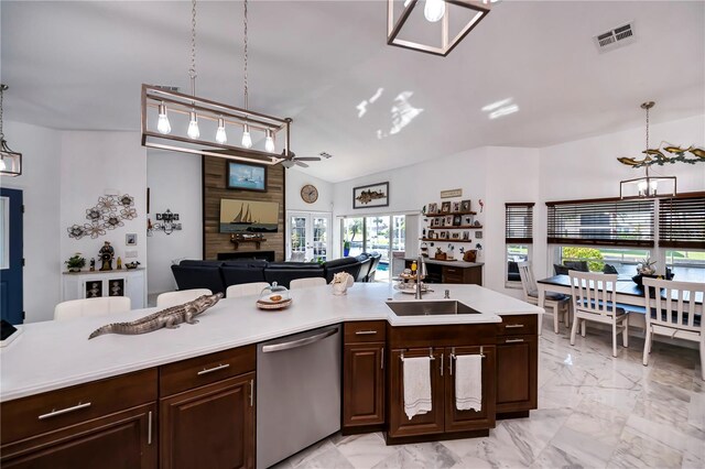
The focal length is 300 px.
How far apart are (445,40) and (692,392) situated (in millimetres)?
3704

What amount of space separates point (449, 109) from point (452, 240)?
96.5 inches

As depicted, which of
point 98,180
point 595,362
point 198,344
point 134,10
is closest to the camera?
point 198,344

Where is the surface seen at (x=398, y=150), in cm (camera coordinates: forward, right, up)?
(613, 93, 172)

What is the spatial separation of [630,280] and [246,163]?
25.9 ft

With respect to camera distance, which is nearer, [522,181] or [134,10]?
[134,10]

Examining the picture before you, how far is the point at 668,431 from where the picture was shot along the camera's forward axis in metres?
2.18

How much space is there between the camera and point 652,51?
2.82m

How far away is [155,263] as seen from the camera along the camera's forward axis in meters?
6.79

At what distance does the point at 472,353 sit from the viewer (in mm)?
1999

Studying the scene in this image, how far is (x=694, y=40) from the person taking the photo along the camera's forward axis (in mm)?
2646

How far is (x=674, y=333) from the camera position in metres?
2.99

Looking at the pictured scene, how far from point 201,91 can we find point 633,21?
4.45m

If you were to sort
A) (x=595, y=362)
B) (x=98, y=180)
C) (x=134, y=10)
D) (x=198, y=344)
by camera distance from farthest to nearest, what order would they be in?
(x=98, y=180)
(x=595, y=362)
(x=134, y=10)
(x=198, y=344)

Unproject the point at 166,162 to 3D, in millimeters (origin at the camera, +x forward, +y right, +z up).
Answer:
(6906, -4272, 1660)

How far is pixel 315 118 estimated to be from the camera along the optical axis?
5566 millimetres

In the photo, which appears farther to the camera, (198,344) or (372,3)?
(372,3)

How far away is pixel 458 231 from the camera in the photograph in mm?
5723

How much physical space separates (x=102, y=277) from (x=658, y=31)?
7.38 meters

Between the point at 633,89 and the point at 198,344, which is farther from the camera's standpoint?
the point at 633,89

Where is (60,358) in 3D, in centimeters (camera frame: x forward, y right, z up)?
(129, -126, -53)

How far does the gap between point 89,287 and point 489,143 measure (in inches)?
271

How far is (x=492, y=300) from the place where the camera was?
247cm
